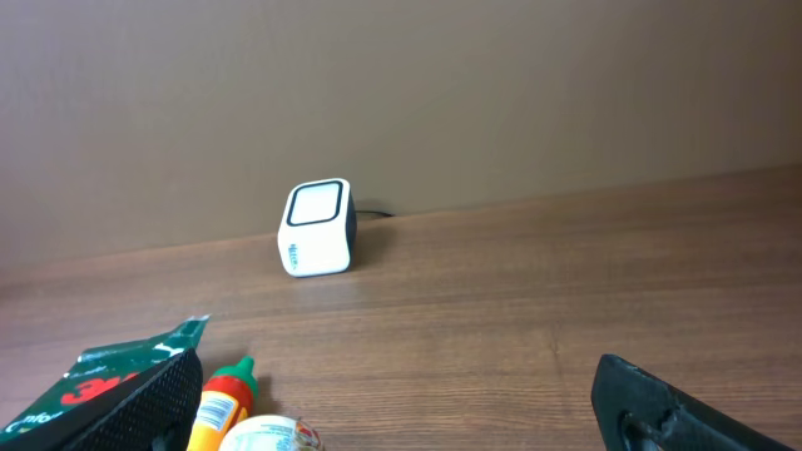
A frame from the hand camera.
Prompt: Would it be a mistake to describe the packet near (x=109, y=363) as being to the right of the white barcode scanner near (x=318, y=221) in this photo?
1: yes 2: no
Response: 1

Prompt: With the camera held level facing south, which way from centre lies the packet near (x=109, y=363), west or east?
1: east 2: west
Response: 1

Prompt: Suppose the image is mirrored top-to-bottom; is the bottle near (x=229, y=393) then positioned lower in it than the white barcode scanner near (x=318, y=221)?
1: yes 2: no
Response: 2

